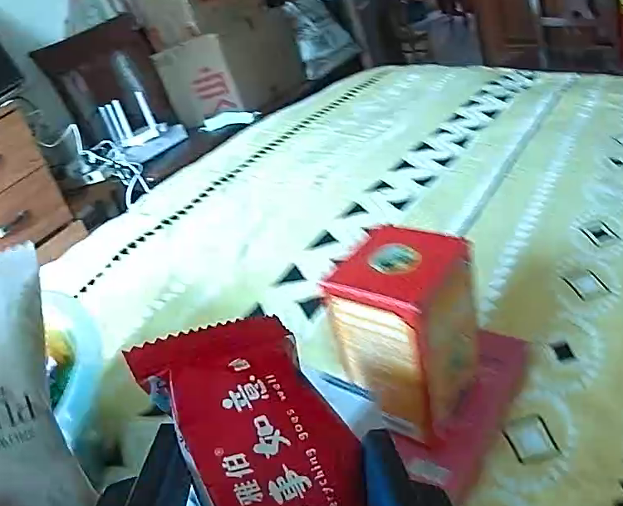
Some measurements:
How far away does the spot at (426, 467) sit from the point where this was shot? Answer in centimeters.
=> Approximately 33.9 cm
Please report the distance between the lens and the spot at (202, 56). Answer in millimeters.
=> Approximately 1633 mm
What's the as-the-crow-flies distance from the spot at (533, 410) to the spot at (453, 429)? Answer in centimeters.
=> Approximately 7.1 cm
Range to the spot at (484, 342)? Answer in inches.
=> Approximately 16.9 in
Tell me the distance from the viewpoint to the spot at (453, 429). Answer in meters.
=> Approximately 0.361 m
